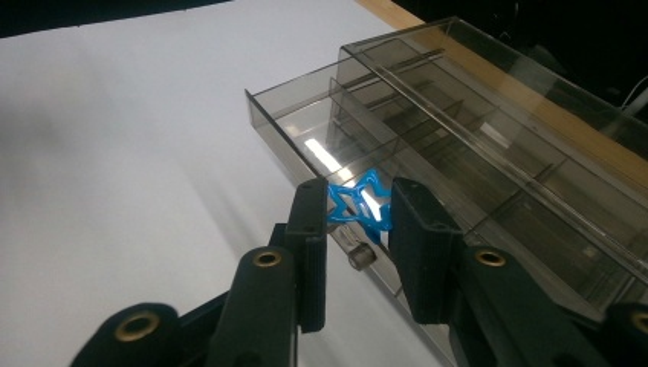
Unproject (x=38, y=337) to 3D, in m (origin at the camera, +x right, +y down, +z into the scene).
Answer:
(-0.172, 0.093, 0.200)

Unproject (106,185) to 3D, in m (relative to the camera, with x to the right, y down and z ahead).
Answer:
(-0.179, 0.002, 0.271)

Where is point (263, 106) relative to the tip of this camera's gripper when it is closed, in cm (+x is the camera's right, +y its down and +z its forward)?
(-4.9, -5.8, 10.8)

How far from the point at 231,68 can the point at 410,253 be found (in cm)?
37.0

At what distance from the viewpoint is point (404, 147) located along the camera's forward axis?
0.745 ft

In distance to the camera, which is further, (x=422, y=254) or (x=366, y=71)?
(x=366, y=71)

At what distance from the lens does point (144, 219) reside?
256 mm

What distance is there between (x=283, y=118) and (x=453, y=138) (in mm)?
116

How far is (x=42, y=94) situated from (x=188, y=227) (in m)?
0.228

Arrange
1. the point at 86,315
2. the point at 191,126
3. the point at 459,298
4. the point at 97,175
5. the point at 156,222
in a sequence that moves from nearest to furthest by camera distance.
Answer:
the point at 459,298 → the point at 86,315 → the point at 156,222 → the point at 97,175 → the point at 191,126

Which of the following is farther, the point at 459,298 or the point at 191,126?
the point at 191,126

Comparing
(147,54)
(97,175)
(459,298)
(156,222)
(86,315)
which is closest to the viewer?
(459,298)

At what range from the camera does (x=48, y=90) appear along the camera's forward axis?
1.097ft

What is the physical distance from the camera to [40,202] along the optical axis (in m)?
0.256

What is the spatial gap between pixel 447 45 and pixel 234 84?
0.224m

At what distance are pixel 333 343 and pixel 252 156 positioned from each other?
0.174m

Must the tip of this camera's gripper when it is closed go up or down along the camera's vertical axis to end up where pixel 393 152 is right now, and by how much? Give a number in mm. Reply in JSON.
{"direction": "up", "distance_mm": 28}

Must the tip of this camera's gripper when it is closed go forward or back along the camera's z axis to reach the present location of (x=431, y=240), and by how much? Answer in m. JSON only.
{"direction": "back", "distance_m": 0.041}

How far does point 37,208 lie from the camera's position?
0.252 m

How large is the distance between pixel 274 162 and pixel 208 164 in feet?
0.192

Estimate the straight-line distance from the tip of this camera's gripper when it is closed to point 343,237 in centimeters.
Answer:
6.2

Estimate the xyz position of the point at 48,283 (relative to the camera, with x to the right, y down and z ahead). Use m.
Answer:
(-0.183, 0.067, 0.219)

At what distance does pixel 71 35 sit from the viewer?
0.396 meters

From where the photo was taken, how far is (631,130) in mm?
223

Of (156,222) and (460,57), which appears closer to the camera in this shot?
(156,222)

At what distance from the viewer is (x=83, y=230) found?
246 mm

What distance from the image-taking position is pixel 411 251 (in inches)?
3.10
